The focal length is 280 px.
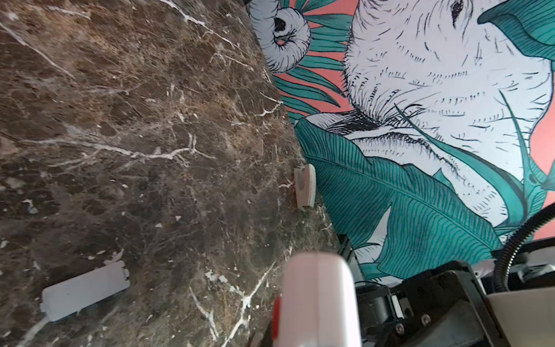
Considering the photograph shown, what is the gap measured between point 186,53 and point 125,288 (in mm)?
355

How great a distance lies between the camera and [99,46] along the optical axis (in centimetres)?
35.8

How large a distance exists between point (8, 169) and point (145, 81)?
0.19 m

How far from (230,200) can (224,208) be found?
2.0 cm

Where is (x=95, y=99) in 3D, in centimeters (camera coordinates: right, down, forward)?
(-19.6, -7.5, 33.0)

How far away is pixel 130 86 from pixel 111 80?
2.4cm

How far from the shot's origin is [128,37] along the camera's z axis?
1.303ft

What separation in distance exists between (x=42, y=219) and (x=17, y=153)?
0.06 meters

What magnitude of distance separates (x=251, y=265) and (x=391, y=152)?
49.8 centimetres

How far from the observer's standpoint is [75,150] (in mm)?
295

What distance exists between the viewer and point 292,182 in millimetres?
656

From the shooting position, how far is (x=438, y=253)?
733mm

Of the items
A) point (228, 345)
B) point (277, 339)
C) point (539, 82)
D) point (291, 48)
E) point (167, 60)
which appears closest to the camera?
point (277, 339)

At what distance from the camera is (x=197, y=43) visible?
1.721ft

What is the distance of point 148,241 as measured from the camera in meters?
0.32

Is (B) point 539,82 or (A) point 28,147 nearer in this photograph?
(A) point 28,147

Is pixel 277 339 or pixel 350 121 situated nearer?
pixel 277 339

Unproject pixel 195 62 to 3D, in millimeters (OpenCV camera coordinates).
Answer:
(-139, -180, 503)

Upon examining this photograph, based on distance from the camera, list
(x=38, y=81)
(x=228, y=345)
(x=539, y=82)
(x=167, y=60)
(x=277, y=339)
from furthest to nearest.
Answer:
(x=539, y=82) > (x=167, y=60) > (x=228, y=345) > (x=38, y=81) > (x=277, y=339)

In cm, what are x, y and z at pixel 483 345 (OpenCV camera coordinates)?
(11.8, 9.1, 14.5)

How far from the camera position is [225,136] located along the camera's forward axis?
1.649 feet

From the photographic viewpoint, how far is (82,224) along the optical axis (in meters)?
0.28

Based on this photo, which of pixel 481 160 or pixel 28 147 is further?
pixel 481 160
